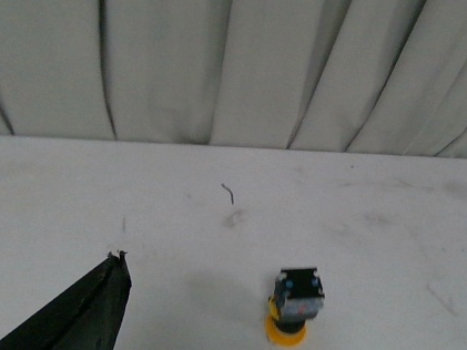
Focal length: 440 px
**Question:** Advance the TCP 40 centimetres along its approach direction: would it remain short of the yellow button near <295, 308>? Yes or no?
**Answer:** no

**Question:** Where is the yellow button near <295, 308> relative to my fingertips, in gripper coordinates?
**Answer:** right by 1.8 centimetres, down by 21.0 centimetres, forward by 17.6 centimetres

